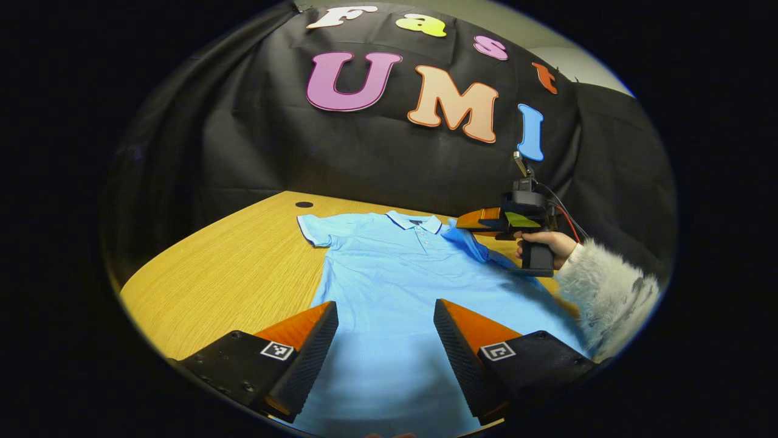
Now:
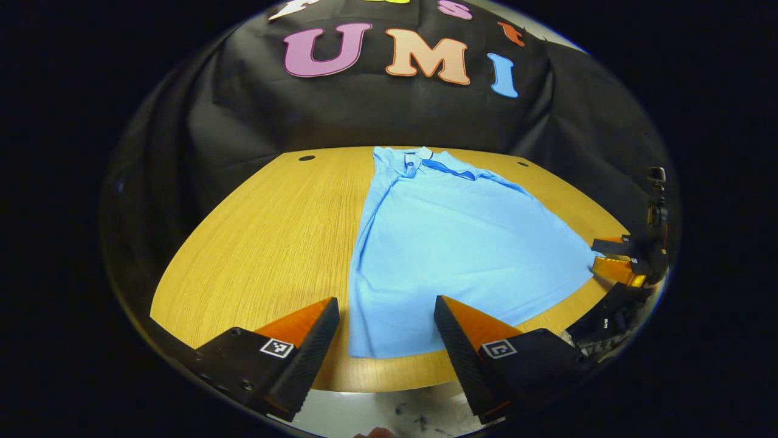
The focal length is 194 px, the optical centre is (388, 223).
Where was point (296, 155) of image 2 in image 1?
[297, 197]
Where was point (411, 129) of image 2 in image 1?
[424, 191]
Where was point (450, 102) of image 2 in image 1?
[471, 163]
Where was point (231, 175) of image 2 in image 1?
[230, 198]
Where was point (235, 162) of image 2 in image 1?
[236, 186]
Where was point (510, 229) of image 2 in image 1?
hidden
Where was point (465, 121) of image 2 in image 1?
[484, 188]
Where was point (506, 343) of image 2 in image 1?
on the gripper
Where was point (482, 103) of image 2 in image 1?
[505, 167]
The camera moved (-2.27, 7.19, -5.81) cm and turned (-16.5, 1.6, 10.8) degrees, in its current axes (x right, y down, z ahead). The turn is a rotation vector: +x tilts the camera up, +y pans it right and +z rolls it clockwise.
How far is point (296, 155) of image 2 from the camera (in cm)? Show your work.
Match in image 1: (297, 197)
Lens distortion: too large to triangulate
Estimated depth ≈ 58.5 cm
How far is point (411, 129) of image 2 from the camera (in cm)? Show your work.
Match in image 1: (424, 191)
Lens distortion: too large to triangulate
Estimated depth ≈ 63.5 cm
